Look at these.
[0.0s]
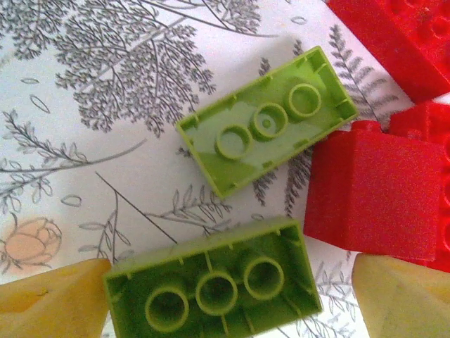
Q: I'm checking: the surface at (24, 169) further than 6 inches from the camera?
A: no
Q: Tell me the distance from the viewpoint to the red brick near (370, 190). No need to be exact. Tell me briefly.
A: Somewhere near 3 inches.
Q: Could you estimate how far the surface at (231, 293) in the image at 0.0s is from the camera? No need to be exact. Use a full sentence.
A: The surface at (231, 293) in the image at 0.0s sits about 3 inches away.
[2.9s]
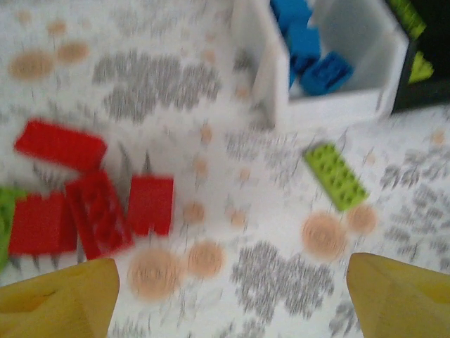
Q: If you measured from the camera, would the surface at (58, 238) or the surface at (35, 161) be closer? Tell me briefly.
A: The surface at (58, 238), it seems.
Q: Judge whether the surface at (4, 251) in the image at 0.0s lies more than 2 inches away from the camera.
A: yes
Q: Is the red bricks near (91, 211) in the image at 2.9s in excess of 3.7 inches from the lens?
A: yes
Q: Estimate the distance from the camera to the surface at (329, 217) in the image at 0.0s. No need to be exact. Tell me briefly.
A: Approximately 4 inches.
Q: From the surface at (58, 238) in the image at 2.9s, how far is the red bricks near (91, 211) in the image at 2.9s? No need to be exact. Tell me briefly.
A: Around 1 inch, point to point.
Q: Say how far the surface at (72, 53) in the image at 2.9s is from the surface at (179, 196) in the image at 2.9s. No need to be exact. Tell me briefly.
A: approx 8 inches
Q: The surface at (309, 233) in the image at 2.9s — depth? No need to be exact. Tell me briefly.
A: Approximately 10 inches.
